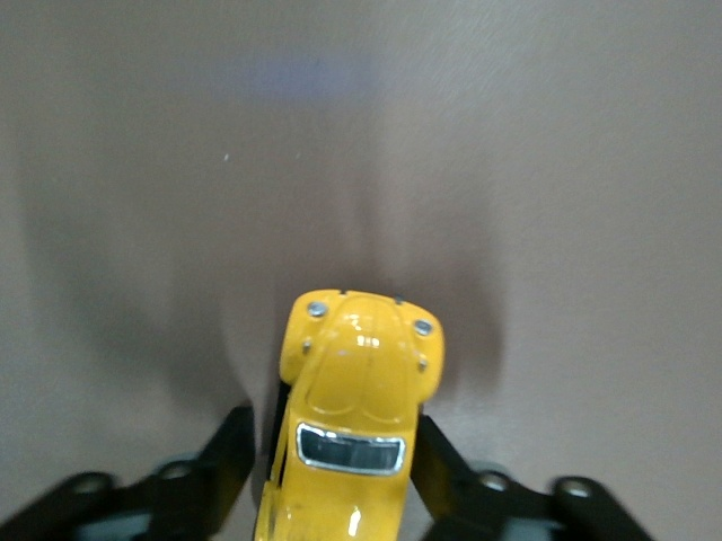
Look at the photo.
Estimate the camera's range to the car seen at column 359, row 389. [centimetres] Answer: approximately 11.2 cm
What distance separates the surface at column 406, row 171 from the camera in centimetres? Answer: approximately 13.3 cm
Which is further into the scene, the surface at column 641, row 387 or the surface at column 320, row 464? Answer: the surface at column 641, row 387
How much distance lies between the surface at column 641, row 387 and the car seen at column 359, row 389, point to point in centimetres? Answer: approximately 10.3 cm
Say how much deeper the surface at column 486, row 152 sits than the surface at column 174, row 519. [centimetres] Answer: approximately 4.0 cm
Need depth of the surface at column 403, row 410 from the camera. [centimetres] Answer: approximately 11.4 cm
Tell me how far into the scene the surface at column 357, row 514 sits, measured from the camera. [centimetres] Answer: approximately 11.3 cm
